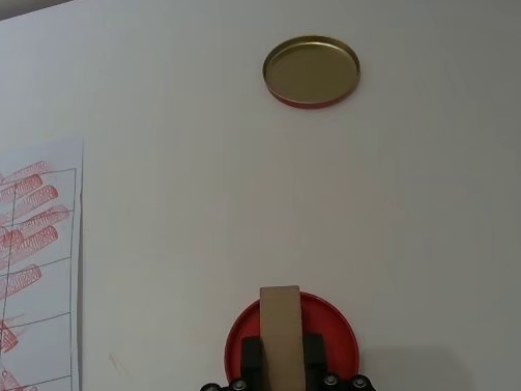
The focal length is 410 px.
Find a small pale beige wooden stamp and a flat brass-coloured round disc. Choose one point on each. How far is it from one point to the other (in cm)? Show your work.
Small pale beige wooden stamp: at (282, 338), depth ≈ 15.9 cm
Flat brass-coloured round disc: at (313, 71), depth ≈ 28.2 cm
Gap in the image plane ≈ 15.9 cm
Depth gap = 28.2 - 15.9 = 12.3 cm
Total distance = sqrt(gap in the image plane^2 + depth gap^2) = sqrt(15.9^2 + 12.3^2) = 20.1 cm
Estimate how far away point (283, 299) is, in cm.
16.5
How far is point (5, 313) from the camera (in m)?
0.222
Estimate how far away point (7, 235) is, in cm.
24.4
